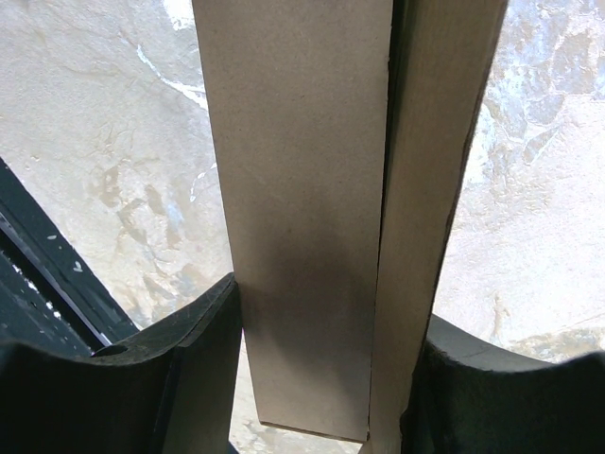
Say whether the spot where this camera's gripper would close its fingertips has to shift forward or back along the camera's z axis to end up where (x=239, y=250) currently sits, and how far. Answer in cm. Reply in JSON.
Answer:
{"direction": "back", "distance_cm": 2.7}

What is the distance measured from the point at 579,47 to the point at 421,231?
16.5 centimetres

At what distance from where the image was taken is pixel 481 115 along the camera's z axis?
0.624 ft

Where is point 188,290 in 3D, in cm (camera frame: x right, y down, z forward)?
(-8.0, 3.8, 24.4)

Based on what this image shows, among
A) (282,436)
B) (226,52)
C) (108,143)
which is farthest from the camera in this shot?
(282,436)

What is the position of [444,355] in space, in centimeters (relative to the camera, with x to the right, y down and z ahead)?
(2.5, 2.2, 6.8)

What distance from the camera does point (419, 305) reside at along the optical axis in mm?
80

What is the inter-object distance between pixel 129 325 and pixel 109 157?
4.91 inches

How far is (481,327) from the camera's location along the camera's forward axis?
9.96 inches

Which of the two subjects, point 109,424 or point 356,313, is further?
point 356,313

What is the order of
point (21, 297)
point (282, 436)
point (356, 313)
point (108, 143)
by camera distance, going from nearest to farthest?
point (356, 313) < point (108, 143) < point (21, 297) < point (282, 436)

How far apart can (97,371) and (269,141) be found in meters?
0.073

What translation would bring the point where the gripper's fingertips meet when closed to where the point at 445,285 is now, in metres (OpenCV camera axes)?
(0.088, 0.016, 0.088)

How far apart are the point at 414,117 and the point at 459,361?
0.171 ft

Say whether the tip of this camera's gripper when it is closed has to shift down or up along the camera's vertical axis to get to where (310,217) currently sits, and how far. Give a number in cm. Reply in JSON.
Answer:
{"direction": "up", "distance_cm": 2.3}

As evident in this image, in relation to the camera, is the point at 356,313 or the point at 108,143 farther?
the point at 108,143

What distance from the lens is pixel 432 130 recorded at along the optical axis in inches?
2.93

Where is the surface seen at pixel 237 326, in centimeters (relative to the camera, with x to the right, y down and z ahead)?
(-2.3, 3.0, 11.7)

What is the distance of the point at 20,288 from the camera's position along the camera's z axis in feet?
0.798

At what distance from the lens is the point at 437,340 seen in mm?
78

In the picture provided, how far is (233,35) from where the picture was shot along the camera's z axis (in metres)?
0.091

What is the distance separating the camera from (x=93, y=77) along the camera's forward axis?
0.186 metres

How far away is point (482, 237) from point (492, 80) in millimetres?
89

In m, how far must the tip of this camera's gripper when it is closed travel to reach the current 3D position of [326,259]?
0.034

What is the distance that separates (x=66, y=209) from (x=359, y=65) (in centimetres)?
20.6

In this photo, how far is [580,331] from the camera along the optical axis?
25.2cm

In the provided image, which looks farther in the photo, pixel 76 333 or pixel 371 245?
pixel 76 333
